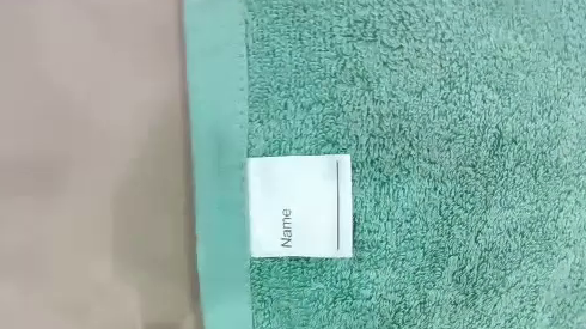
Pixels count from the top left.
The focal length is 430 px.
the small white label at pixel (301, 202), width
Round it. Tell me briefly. Approximately 3 centimeters.
